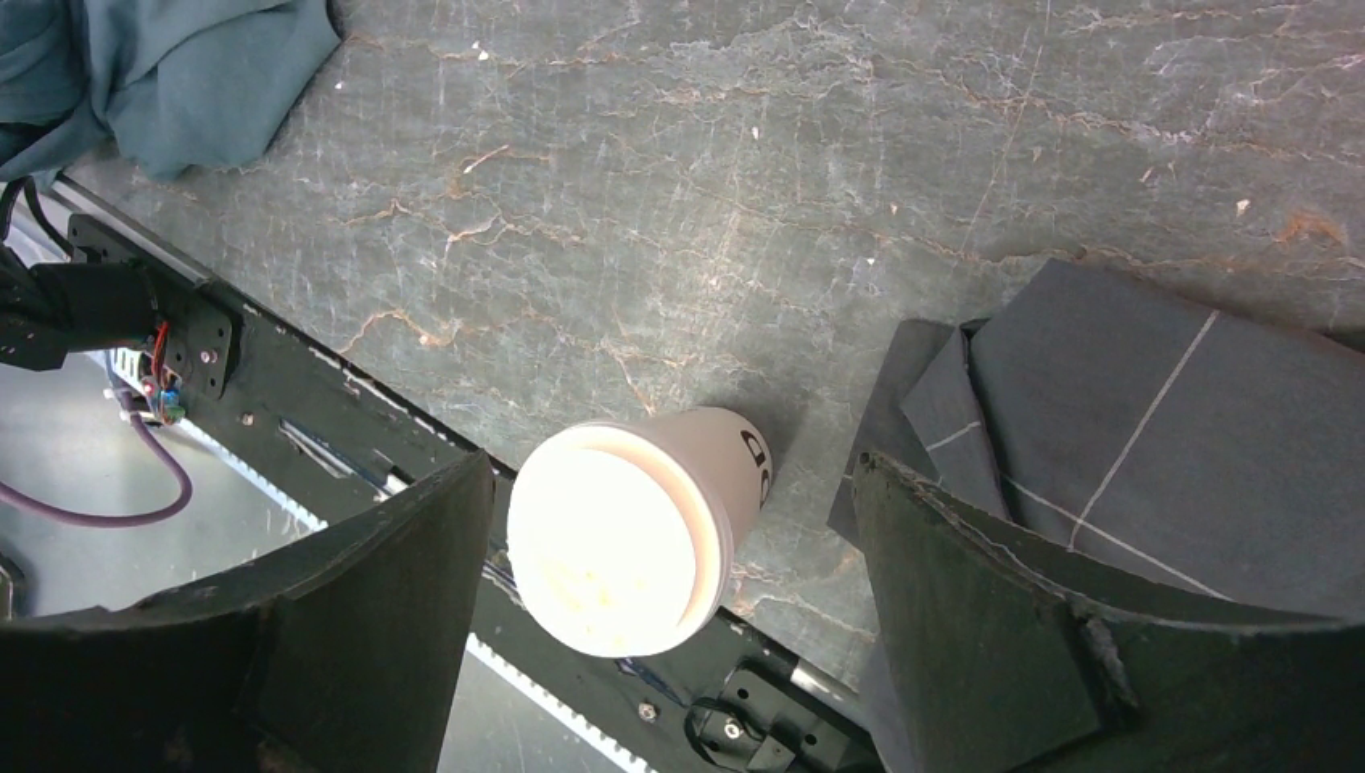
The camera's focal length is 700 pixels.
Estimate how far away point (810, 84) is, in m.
0.31
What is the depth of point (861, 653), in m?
0.34
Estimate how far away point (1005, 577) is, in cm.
8.2
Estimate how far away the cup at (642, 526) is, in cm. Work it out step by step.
Real span ≈ 8.3 cm
Edge pixels: (629, 424), (659, 650)
Apparent span = √((659 - 629)² + (650 - 424)²) = 228 px
Distance from the camera = focal length × real span / apparent span = 700 × 8.3 / 228 = 25.5 cm
